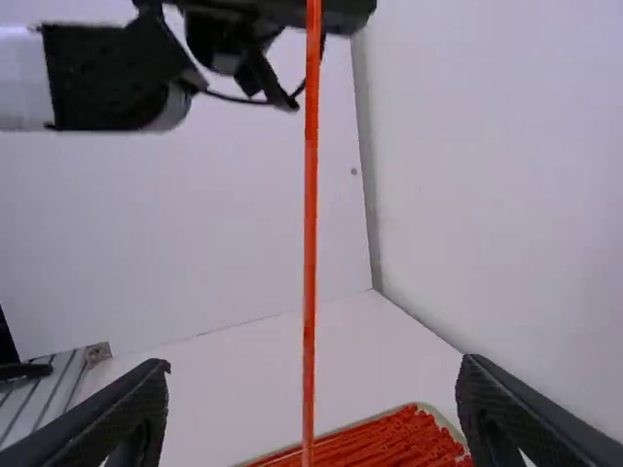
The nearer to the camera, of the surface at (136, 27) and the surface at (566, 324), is the surface at (136, 27).
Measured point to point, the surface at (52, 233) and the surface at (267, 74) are 680 millimetres apart.
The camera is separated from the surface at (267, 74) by 223 millimetres.
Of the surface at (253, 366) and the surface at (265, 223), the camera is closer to the surface at (253, 366).
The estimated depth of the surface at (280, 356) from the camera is 726 millimetres.
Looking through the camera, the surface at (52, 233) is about 712 millimetres away.
